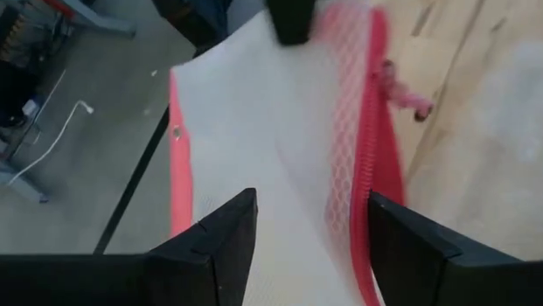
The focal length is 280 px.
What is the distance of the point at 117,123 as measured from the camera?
1.56 metres

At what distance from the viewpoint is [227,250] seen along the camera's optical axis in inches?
2.75

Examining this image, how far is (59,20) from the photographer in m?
2.09

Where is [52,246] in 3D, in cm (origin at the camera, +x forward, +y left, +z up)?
(145.8, 112.4, -47.9)

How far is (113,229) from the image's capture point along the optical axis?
4.368 feet

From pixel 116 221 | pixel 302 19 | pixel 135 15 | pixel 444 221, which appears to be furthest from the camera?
pixel 135 15

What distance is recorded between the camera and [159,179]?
4.332 feet

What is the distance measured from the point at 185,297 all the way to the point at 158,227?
51.80 inches

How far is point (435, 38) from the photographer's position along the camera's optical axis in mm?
262

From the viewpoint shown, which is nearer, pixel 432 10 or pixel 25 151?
pixel 432 10

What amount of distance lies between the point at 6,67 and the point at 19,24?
1.353 feet

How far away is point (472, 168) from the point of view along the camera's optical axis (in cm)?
21.8

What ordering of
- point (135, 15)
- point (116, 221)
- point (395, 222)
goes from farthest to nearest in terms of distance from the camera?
point (135, 15) > point (116, 221) > point (395, 222)

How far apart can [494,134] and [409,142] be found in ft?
0.20

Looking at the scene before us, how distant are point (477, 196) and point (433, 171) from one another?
3.5cm

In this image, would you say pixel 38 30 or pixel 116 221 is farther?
pixel 38 30

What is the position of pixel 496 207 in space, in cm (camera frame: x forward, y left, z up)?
(20.3, -16.6, -4.0)

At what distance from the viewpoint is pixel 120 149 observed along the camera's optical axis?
148.2 cm

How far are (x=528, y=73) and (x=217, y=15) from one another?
1417mm

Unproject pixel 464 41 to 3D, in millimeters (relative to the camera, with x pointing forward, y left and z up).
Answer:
(250, -174, 101)

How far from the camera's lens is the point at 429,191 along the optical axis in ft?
0.74

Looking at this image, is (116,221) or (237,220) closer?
(237,220)

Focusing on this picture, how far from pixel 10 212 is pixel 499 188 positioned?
7.601 ft
